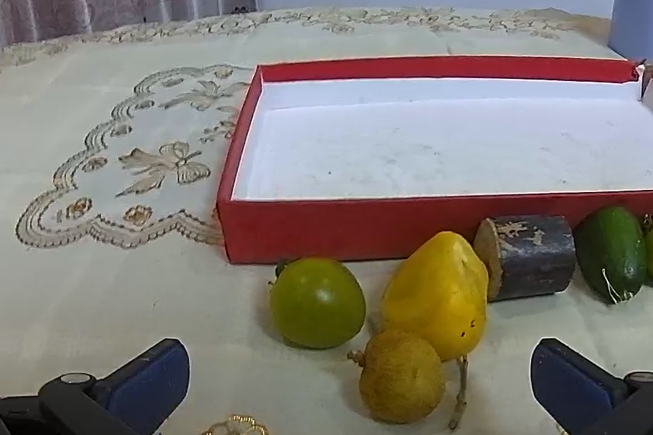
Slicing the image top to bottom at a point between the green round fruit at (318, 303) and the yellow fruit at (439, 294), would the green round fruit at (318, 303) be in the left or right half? Left.
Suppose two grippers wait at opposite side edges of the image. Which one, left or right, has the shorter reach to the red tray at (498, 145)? Right.
